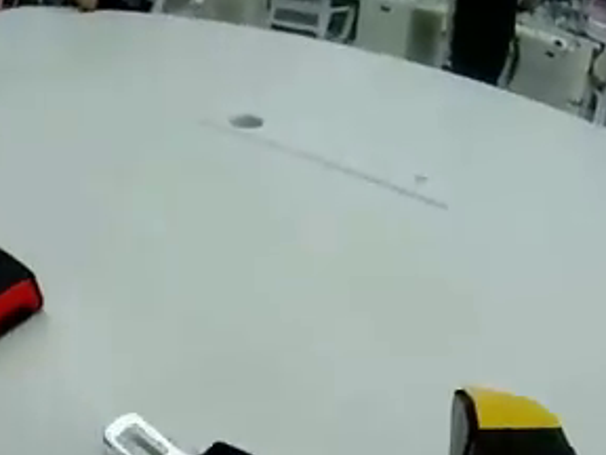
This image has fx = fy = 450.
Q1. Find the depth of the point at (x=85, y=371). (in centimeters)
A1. 21.8

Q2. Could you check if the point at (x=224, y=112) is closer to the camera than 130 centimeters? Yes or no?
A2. Yes

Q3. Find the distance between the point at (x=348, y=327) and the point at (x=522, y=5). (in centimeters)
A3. 301.7

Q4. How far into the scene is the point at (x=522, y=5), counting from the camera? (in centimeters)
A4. 244.4

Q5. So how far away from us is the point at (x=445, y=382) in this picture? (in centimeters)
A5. 25.3

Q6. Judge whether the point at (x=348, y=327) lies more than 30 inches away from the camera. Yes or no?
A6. No

